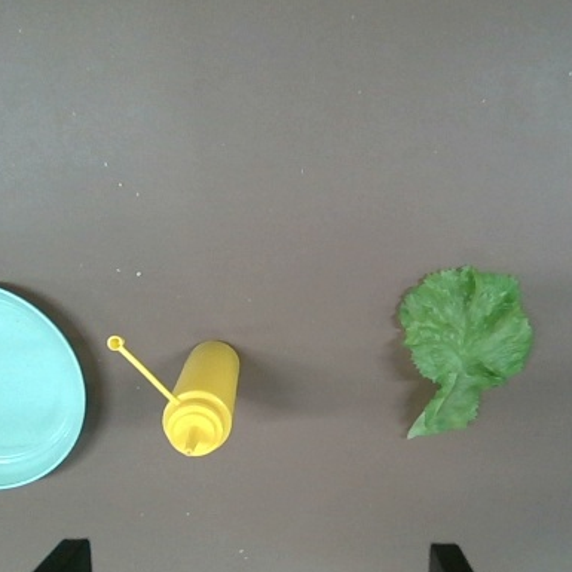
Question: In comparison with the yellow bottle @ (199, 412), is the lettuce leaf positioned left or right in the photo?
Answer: right

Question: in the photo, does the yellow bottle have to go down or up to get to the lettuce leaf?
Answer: up

